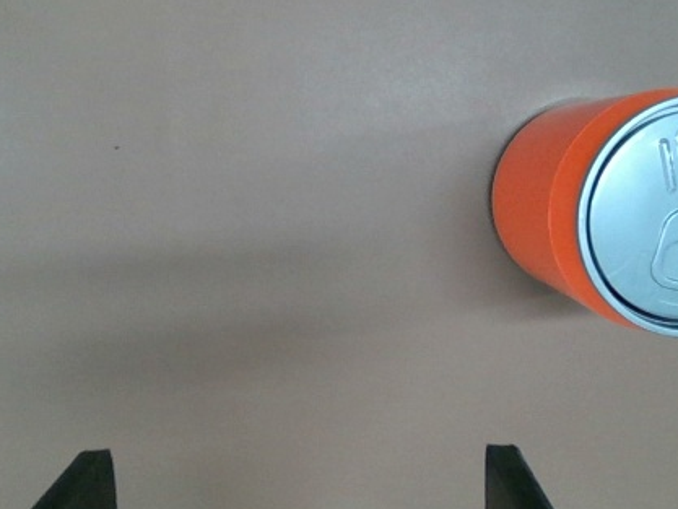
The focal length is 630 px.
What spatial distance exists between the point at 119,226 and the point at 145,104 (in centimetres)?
12.3

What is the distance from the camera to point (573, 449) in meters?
0.666

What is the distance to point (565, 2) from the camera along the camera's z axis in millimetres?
590

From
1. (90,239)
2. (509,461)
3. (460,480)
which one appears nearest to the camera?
(509,461)

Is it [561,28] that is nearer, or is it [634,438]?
[561,28]

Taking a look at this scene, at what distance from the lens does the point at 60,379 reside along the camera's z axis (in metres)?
0.651

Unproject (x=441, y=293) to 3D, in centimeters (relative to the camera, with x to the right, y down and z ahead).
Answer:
(10.3, 3.9, 63.8)

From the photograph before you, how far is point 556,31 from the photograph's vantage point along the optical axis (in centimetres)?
59.5

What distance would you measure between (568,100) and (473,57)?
0.102m

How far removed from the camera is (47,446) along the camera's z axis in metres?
0.664

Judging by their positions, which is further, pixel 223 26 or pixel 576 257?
pixel 223 26

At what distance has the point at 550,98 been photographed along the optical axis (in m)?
0.606

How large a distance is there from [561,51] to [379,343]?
33.9 cm

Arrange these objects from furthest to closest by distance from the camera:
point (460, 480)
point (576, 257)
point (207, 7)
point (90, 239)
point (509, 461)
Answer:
1. point (460, 480)
2. point (90, 239)
3. point (207, 7)
4. point (576, 257)
5. point (509, 461)

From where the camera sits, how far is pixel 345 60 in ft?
1.965

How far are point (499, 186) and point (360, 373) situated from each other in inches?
9.26

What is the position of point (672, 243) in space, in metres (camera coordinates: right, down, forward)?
(0.226, -0.008, 0.423)

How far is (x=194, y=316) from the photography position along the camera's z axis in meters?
0.641

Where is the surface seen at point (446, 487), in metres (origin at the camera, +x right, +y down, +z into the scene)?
(0.114, 0.246, 0.674)

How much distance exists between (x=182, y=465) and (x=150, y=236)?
244 mm

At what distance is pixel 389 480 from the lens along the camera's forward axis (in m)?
0.672

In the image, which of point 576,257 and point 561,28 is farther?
point 561,28

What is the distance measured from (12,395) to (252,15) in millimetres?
458
